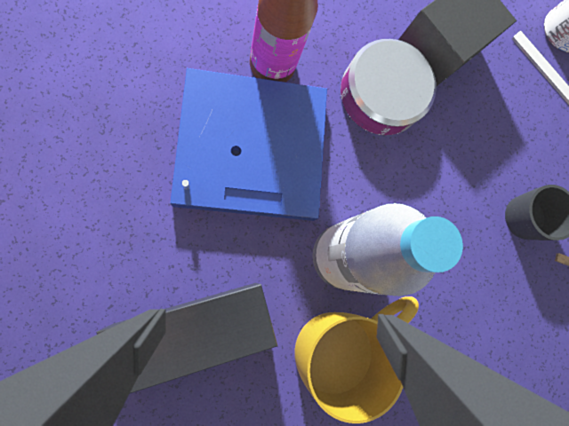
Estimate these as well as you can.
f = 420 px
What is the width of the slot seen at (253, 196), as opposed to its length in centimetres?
About 1.1cm
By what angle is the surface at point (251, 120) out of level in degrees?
About 0 degrees
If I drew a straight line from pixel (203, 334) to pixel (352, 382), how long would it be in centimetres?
About 14.6cm
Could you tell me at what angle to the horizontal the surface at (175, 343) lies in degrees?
About 0 degrees
